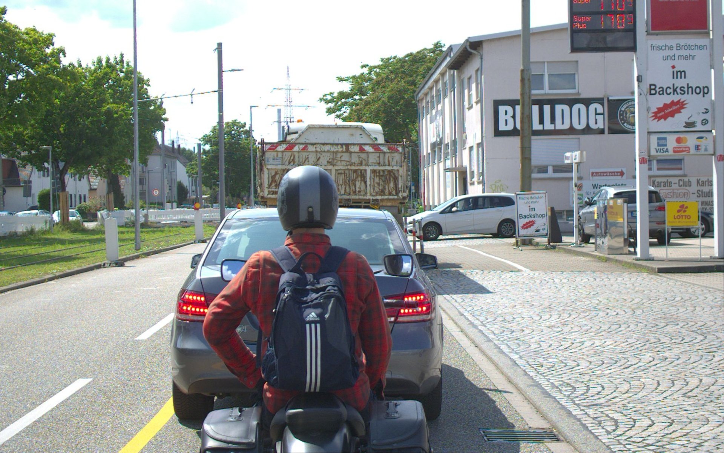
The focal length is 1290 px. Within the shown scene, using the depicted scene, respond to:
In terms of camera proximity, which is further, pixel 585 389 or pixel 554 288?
pixel 554 288

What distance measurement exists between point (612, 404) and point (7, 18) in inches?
2068

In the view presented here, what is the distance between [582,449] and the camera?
8071 mm

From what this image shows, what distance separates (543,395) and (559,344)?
10.7 feet

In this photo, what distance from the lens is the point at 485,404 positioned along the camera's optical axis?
32.4ft

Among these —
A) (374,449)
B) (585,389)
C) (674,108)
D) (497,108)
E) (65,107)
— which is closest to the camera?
(374,449)

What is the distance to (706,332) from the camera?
44.4 feet

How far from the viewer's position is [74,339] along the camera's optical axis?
14.3m

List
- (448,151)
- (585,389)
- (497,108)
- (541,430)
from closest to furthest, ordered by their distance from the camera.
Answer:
(541,430) → (585,389) → (497,108) → (448,151)

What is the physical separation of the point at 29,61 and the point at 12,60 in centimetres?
579

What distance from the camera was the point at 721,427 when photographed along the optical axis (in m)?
8.36

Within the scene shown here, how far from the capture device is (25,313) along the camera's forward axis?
1782 cm

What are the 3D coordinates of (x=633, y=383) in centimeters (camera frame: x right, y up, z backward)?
(221, -129, -1042)

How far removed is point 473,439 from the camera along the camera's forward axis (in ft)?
27.9

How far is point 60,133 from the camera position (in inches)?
2886

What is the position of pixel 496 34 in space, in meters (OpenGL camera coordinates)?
(5.23, 7.09, -49.25)

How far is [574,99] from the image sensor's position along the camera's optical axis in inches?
1949

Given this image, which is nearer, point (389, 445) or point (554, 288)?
point (389, 445)

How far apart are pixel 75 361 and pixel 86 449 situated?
4.49 meters

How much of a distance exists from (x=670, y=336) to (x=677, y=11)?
13.4 meters

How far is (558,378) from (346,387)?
6.62 meters

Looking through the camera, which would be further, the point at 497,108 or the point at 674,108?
the point at 497,108

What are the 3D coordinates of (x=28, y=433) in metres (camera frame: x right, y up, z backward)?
(-2.18, -1.38, -8.52)
